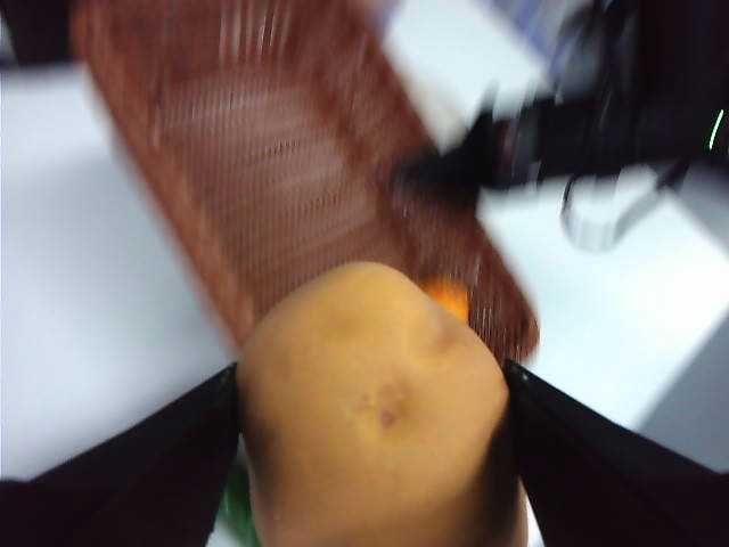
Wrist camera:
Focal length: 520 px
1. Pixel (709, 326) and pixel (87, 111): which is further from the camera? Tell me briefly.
Pixel (709, 326), I'd say.
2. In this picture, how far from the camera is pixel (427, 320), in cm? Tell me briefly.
11.1 cm, roughly.
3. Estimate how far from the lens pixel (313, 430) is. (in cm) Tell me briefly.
9.6 cm from the camera.
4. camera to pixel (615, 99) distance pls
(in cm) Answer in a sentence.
The depth is 28.8 cm.
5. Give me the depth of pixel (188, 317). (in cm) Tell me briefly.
39.9 cm.
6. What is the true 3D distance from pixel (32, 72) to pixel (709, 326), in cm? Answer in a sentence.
It's about 80.5 cm.
